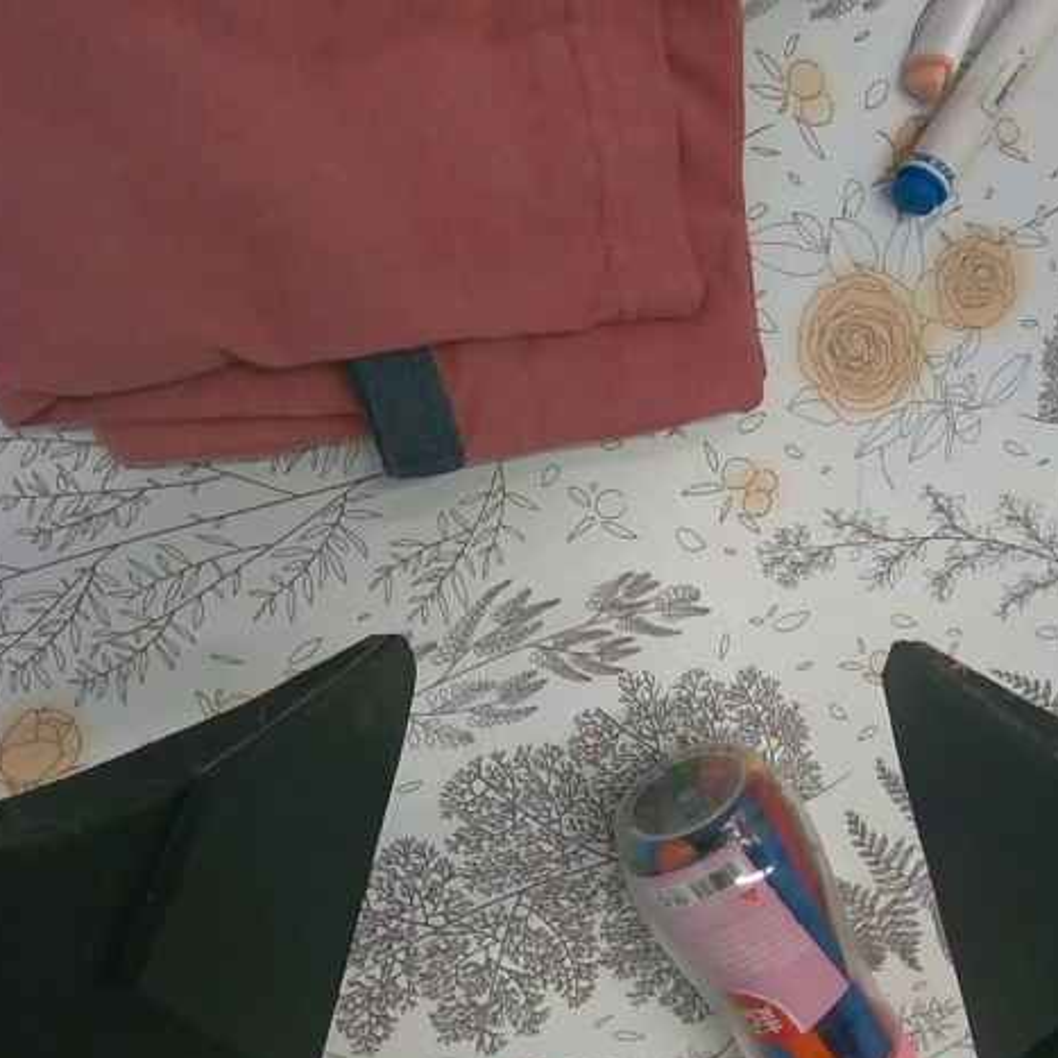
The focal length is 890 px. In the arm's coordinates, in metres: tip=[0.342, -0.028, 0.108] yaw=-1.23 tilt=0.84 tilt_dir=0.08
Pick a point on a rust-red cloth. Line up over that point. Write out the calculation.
Rust-red cloth: at (216, 202)
Going straight down, the gripper lands at: (556, 596)
Error right in the picture ~ -0.074 m
Error up in the picture ~ 0.086 m
Picture right, in the arm's axes = (cos(yaw), sin(yaw)) = (cos(-1.23), sin(-1.23)) = (0.334, -0.942)
Picture up, in the arm's axes = (-sin(yaw), cos(yaw)) = (0.942, 0.334)
Move = error right * picture right + error up * picture up = -0.074 * (0.334, -0.942) + 0.086 * (0.942, 0.334) = (0.056, 0.098) m
New position = tip + move = (0.342, -0.028) + (0.056, 0.098) = (0.398, 0.070) m
Distance to move = sqrt(0.056**2 + 0.098**2) = 0.113 m
Already lined up (within 0.02 m)? 0.113 >= 0.02, so no
